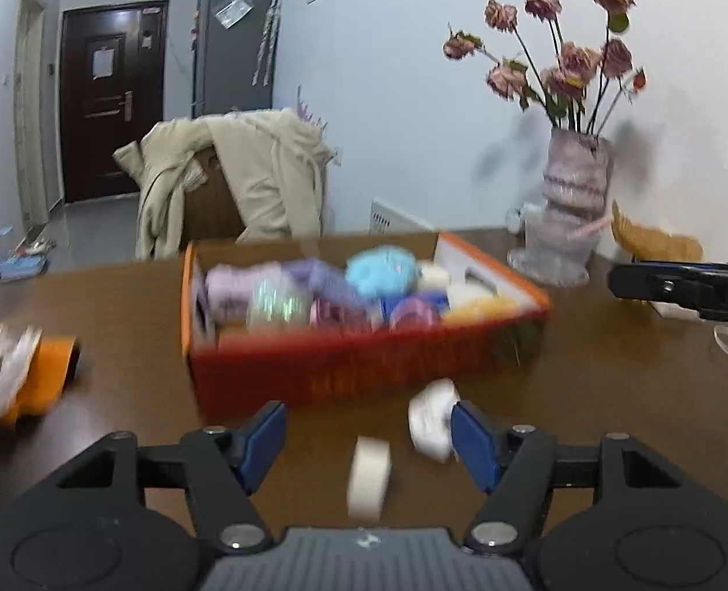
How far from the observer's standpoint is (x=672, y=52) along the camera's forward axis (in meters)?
0.552

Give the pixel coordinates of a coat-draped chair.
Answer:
[239,185]

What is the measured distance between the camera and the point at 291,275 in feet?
1.535

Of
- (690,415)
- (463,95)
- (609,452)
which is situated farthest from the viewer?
(463,95)

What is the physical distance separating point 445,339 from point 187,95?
458.0 cm

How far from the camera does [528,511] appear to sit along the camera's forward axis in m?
0.064

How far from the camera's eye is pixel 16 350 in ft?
1.025

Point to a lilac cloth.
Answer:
(234, 288)

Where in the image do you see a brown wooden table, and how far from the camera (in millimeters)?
(632, 374), 408 millimeters

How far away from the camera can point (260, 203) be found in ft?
3.681

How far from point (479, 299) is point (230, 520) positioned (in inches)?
15.47

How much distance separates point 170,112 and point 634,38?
14.457 feet

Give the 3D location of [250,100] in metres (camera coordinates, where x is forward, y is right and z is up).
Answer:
(2.776, -0.806, 1.389)

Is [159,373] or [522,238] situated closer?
[159,373]

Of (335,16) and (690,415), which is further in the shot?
(335,16)

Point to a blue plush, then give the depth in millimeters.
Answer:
(381, 271), 492 millimeters

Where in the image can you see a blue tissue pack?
[431, 299]

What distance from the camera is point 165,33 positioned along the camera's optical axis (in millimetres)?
3510

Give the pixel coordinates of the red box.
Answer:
(361,363)

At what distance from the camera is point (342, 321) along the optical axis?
1.209 feet

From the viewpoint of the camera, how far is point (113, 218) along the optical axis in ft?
10.826

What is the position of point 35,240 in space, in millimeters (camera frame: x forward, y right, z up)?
(2652, -2581, 449)

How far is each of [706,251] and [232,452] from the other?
0.818 meters
